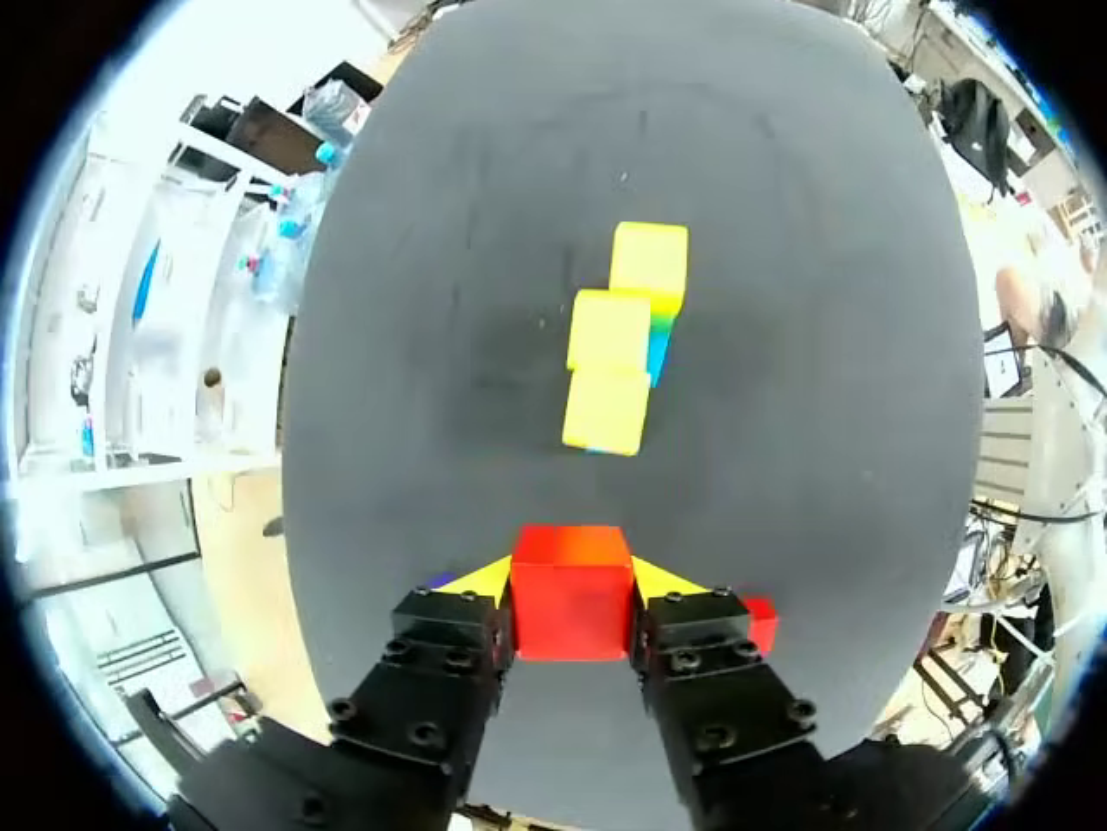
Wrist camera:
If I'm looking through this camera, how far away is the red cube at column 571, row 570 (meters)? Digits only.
0.087
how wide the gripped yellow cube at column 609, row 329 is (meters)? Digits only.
0.031
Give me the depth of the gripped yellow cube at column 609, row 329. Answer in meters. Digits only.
0.142
